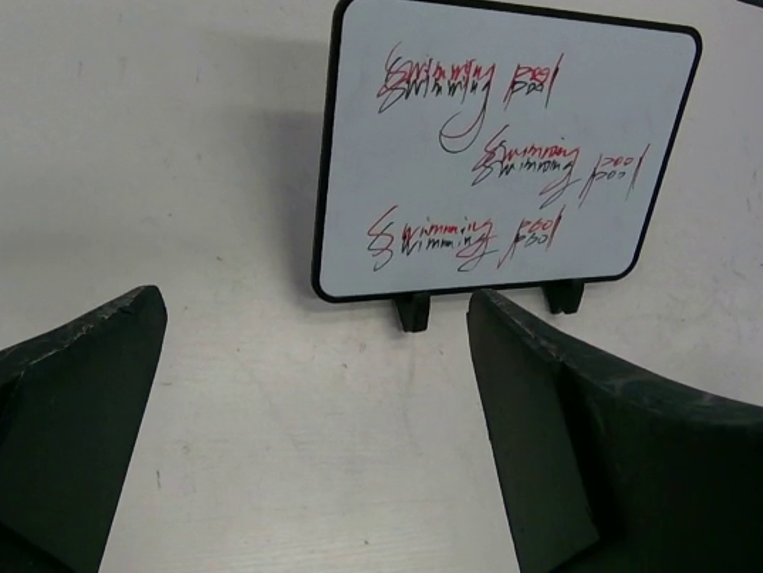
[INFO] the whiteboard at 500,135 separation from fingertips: 290 mm
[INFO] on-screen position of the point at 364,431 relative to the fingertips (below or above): below
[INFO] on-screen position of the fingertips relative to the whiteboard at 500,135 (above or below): below
